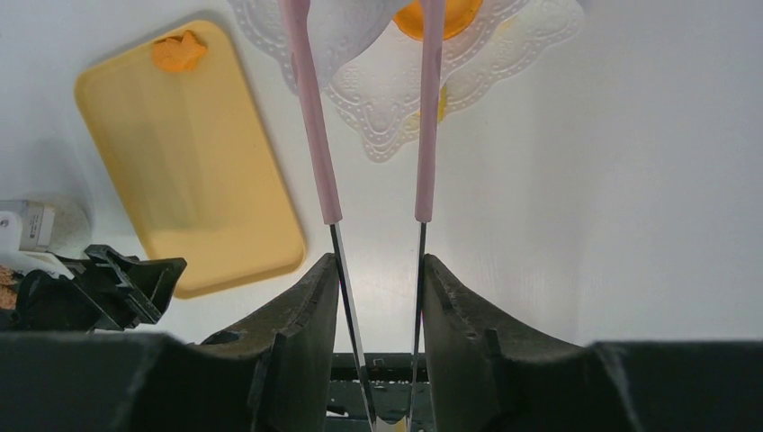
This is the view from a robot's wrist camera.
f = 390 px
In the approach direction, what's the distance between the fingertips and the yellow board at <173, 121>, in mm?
303 mm

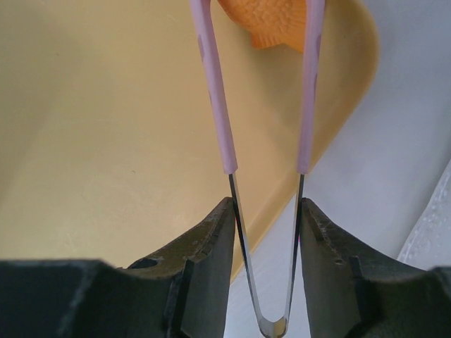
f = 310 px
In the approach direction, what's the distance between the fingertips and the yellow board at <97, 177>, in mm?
33 mm

